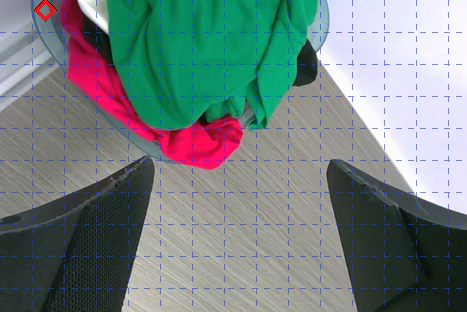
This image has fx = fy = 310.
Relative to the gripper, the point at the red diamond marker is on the left.
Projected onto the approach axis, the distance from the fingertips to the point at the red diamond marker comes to 18.7cm.
